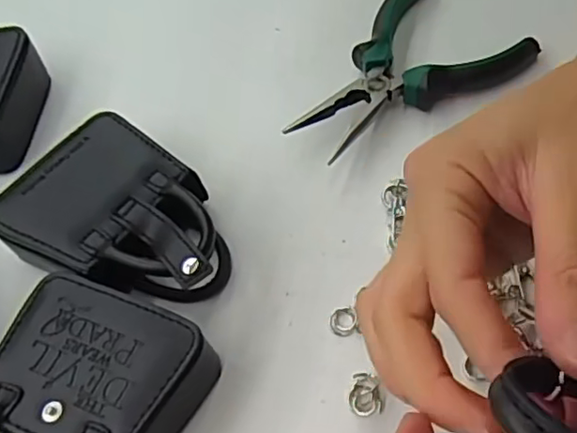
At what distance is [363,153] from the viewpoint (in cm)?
32.5

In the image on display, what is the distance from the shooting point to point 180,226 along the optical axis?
276mm

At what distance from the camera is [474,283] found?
15.7 cm

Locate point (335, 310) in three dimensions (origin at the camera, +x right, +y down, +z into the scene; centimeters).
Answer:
(2.3, 4.4, 28.1)

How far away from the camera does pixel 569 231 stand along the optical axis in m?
0.147

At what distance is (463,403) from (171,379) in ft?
0.414

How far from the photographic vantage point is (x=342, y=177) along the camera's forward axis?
0.321 metres

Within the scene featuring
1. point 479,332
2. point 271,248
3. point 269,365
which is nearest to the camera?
point 479,332

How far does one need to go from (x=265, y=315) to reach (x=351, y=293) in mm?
42

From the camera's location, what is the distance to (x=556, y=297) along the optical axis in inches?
5.49

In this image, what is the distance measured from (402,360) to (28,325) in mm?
161

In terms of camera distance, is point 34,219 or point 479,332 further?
point 34,219

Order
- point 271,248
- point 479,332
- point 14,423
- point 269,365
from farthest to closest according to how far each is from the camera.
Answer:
point 271,248
point 269,365
point 14,423
point 479,332

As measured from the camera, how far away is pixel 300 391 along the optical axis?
268 mm

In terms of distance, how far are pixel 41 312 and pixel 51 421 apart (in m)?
0.044

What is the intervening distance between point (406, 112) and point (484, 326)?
0.211 meters

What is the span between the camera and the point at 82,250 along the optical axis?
0.912 feet

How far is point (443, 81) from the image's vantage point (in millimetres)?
335

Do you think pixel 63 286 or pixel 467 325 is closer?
pixel 467 325

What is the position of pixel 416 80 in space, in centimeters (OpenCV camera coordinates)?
(7.2, -7.6, 32.8)

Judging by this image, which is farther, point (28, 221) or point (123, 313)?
point (28, 221)

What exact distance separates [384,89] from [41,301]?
0.195 m

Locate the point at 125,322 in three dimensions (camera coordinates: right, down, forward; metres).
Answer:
(-0.063, 0.042, 0.256)
